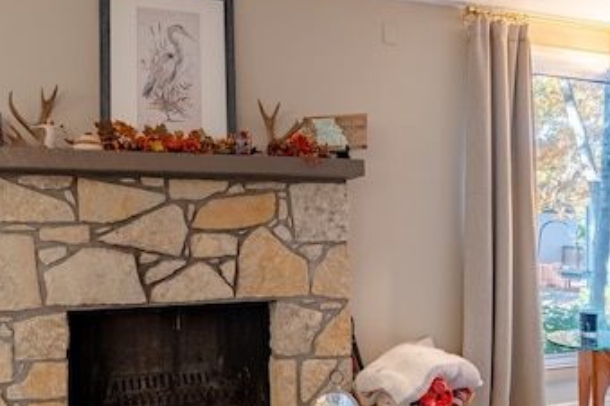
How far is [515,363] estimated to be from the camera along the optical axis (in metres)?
2.89

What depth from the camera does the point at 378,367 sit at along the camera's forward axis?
2.44 metres

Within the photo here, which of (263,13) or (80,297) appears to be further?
(263,13)

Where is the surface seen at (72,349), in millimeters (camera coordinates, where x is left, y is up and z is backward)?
(996, -627, -2116)

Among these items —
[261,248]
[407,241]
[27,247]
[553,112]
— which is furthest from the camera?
[553,112]

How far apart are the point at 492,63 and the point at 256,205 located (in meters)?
1.59

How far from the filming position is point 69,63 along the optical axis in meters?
2.19

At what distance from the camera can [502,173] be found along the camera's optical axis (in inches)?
113

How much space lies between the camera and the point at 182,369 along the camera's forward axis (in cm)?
235

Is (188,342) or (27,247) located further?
(188,342)

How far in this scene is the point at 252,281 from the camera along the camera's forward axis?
7.27 ft

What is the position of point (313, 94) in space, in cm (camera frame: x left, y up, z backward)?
(-3, 54, -264)

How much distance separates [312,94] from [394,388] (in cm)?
144

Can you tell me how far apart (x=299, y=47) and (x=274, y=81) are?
0.23 m

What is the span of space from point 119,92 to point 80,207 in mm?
582

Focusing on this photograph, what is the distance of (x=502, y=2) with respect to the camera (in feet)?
9.67

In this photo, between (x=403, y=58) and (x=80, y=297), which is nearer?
(x=80, y=297)

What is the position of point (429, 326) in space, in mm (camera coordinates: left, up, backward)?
(-654, -667, -2850)

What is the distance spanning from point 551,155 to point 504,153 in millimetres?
662

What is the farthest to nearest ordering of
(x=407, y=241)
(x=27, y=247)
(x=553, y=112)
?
(x=553, y=112)
(x=407, y=241)
(x=27, y=247)

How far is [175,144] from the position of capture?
6.57 feet

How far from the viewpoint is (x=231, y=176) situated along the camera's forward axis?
2.19 meters

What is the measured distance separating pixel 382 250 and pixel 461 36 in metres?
1.27
